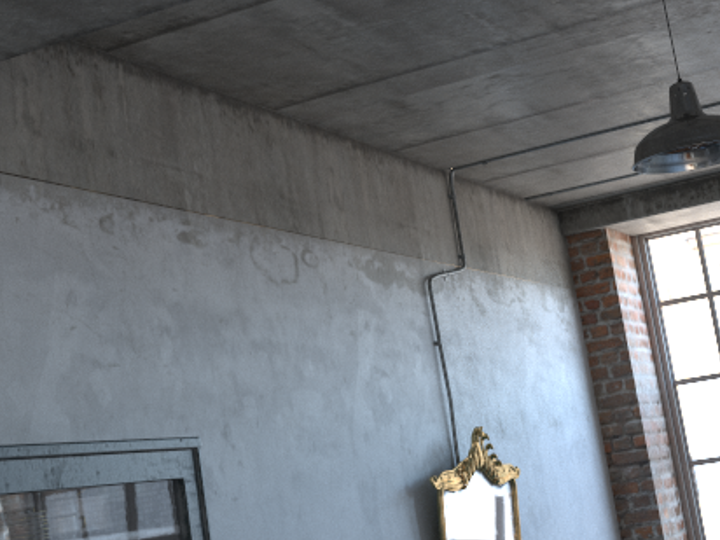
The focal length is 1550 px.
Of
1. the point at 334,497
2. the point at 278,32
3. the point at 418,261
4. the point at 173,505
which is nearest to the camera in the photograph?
the point at 173,505

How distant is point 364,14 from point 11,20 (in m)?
2.20

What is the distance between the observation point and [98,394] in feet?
18.3

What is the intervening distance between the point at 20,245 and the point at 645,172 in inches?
101

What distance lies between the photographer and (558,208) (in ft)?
36.9

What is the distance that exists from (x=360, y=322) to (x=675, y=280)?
4653mm

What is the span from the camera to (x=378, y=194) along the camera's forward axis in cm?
829

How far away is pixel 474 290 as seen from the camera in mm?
9341

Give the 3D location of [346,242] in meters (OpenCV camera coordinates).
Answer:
(-0.07, -0.14, 7.80)

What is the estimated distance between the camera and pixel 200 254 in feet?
21.1

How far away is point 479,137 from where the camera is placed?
8576mm

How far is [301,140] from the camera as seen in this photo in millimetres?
7558

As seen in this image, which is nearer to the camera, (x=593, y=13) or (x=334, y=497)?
(x=593, y=13)

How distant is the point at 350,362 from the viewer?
7553 millimetres

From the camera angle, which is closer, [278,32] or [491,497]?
[278,32]

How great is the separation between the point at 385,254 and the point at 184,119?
1.97m

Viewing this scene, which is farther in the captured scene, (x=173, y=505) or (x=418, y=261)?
(x=418, y=261)

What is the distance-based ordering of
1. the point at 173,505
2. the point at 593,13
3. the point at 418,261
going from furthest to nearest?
the point at 418,261 → the point at 593,13 → the point at 173,505

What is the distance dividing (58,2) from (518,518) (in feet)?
18.2

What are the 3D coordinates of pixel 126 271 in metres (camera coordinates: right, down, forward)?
(-0.89, 0.01, 5.91)

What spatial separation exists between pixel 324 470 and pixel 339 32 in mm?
2031

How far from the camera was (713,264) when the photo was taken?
11633 millimetres

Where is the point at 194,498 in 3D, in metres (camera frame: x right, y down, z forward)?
(-0.52, 0.72, 4.91)
